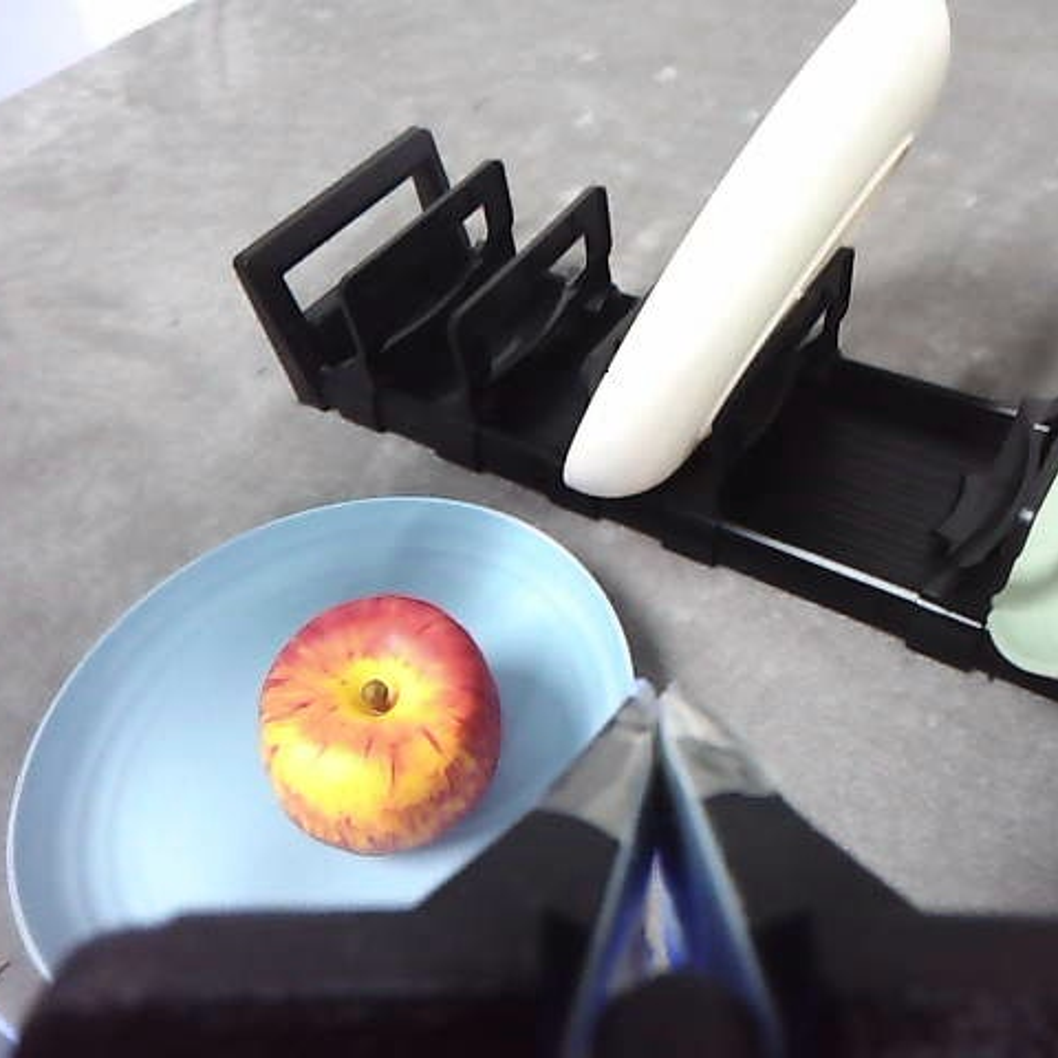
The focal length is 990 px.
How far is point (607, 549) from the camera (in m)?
0.395
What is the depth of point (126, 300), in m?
0.536
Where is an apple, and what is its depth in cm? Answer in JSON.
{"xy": [380, 699], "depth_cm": 28.1}
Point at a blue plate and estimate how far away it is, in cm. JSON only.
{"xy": [144, 821], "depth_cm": 33.0}
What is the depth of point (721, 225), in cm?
24.2
